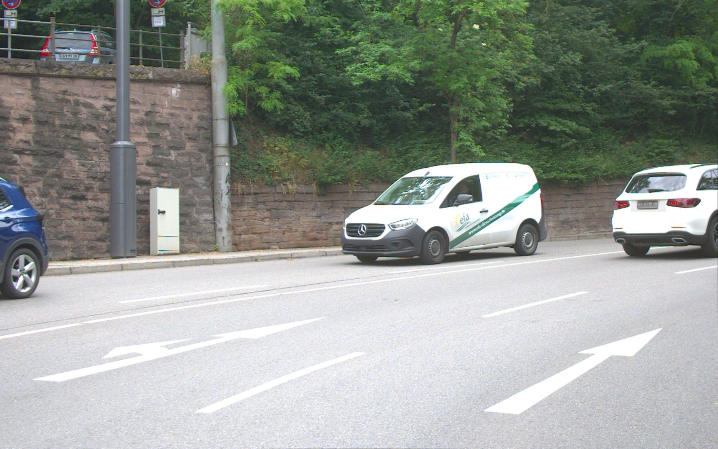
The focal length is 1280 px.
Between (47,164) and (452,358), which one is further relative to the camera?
(47,164)

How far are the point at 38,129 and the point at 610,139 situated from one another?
18.2 metres

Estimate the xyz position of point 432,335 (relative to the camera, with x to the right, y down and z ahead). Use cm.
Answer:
(77, 116, 1289)

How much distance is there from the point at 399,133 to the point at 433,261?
10257 millimetres

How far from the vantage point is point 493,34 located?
111ft

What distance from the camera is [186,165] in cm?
2797

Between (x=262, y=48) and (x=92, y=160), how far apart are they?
4.60 m

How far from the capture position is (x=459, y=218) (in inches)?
905

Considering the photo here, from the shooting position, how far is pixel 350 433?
8.19 m

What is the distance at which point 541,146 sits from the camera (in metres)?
35.7

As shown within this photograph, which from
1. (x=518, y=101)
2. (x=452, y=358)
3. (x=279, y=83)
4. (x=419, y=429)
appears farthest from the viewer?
(x=518, y=101)

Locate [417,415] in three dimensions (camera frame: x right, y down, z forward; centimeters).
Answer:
(41, 132, 869)

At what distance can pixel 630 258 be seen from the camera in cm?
2319

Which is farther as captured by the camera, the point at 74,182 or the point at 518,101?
the point at 518,101

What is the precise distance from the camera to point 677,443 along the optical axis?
7.84 meters

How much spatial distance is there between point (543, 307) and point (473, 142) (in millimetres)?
19662

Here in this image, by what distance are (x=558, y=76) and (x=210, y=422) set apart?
1149 inches

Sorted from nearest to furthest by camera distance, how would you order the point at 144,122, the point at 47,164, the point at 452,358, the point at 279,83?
the point at 452,358
the point at 47,164
the point at 144,122
the point at 279,83

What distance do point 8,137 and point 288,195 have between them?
294 inches

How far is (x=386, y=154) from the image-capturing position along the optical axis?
32.6 meters

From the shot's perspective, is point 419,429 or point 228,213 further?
point 228,213

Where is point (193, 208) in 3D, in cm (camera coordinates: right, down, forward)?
(-355, -24, 2791)

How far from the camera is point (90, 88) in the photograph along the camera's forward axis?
26435 mm
